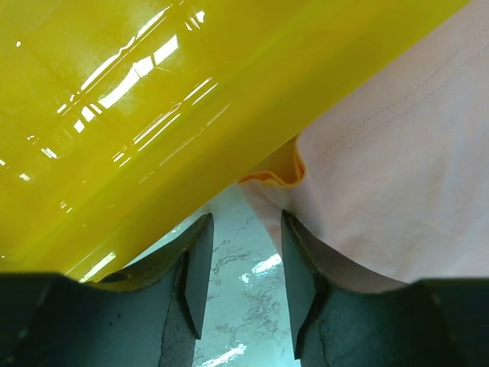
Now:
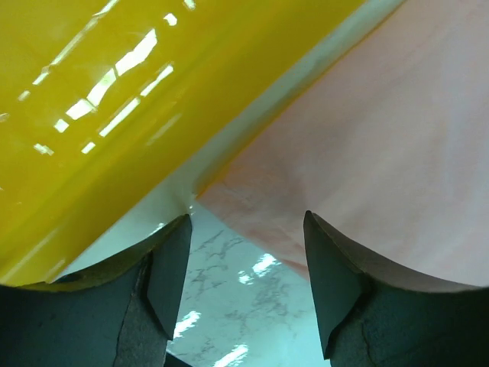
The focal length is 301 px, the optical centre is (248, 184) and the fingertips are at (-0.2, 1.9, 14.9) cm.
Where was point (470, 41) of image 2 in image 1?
[472, 83]
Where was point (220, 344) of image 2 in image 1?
[209, 354]
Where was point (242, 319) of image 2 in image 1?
[232, 332]
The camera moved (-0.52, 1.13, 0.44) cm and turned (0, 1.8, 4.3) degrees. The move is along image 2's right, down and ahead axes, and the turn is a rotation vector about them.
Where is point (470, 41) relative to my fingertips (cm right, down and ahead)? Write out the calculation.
In image 1: (472, 83)
Lens distortion: small
Without the rotation = (472, 83) rotated by (0, -1.8, -4.3) degrees = (450, 69)
Disparity in y = 69 − 41 = 28 px
Pixels from centre = 69 − 184 = -115 px
Depth = (focal length × move down − pixels from centre × move ahead) ÷ disparity = (301 × 1.13 − (-115) × 0.44) ÷ 28 = (340.13 − (-50.6)) ÷ 28 = 390.73 ÷ 28 = 14.0 cm
Right of the camera ≈ 10.5 cm
Down from the camera ≈ -6.8 cm
From the fingertips = (right, down, depth) − fingertips = (10.5, -6.8, 14.0) − (-0.2, 1.9, 14.9) = (10.7, -8.7, -0.9) cm
Would closing now pinch that exact spot? no
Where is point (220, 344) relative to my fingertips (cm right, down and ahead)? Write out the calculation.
In image 1: (209, 354)
Lens distortion: small
Without the rotation = (209, 354) rotated by (0, -1.8, -4.3) degrees = (212, 357)
Disparity in y = 357 − 344 = 13 px
Pixels from centre = 357 − 184 = 173 px
Depth = (focal length × move down − pixels from centre × move ahead) ÷ disparity = (301 × 1.13 − 173 × 0.44) ÷ 13 = (340.13 − 76.12) ÷ 13 = 264.01 ÷ 13 = 20.3 cm
Right of the camera = (x − centre x) × depth ÷ focal length = (220 − 248) × 20.3 ÷ 301 = -1.9 cm
Down from the camera = (y − centre y) × depth ÷ focal length = (344 − 184) × 20.3 ÷ 301 = 10.8 cm
From the fingertips = (right, down, depth) − fingertips = (-1.9, 10.8, 20.3) − (-0.2, 1.9, 14.9) = (-1.7, 8.9, 5.4) cm
Would closing now pinch that exact spot? no
